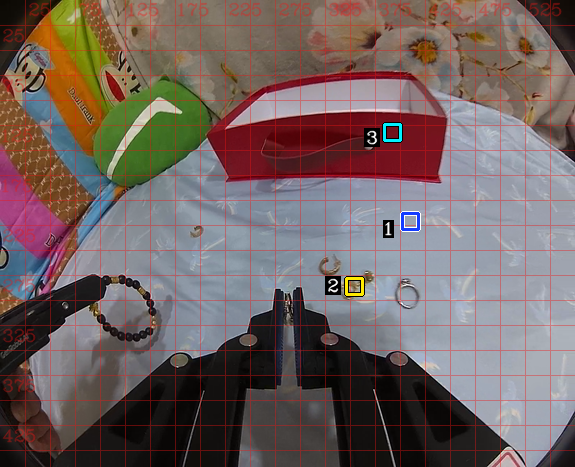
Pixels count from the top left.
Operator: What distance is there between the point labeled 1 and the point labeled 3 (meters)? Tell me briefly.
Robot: Around 0.103 m.
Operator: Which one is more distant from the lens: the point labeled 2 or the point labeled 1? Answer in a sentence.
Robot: It's the point labeled 1.
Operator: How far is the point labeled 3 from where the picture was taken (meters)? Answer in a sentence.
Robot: I'd estimate 0.209 m.
